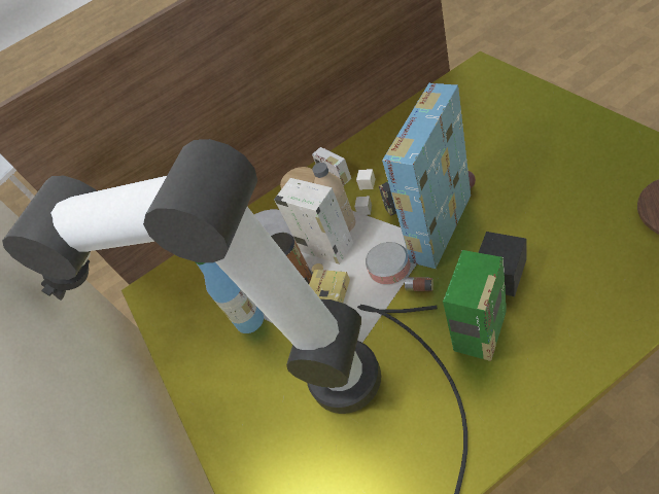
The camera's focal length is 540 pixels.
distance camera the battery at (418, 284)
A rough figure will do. 40 inches
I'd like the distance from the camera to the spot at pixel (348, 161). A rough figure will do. 52 inches
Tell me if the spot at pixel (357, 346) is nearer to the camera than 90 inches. Yes
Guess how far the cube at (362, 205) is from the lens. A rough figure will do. 46 inches
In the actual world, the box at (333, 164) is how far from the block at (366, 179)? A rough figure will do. 3 inches
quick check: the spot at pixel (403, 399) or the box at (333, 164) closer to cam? The spot at pixel (403, 399)
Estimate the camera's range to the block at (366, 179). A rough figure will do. 48 inches
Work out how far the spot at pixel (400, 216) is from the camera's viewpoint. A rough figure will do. 38 inches
